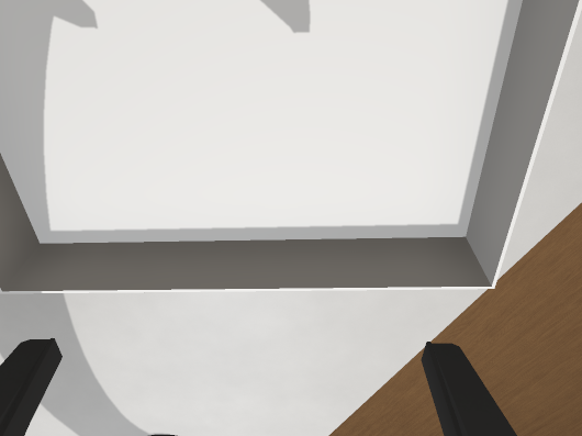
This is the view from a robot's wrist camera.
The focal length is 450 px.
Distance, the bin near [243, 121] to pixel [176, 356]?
9 inches
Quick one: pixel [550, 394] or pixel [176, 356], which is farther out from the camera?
Pixel [550, 394]
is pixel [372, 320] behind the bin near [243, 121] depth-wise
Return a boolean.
True
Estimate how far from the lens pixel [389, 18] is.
9 inches
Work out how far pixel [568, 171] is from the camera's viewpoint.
11 inches
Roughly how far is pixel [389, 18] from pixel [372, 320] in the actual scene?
9 inches
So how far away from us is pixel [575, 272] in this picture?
57 inches
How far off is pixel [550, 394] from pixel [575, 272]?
26 inches
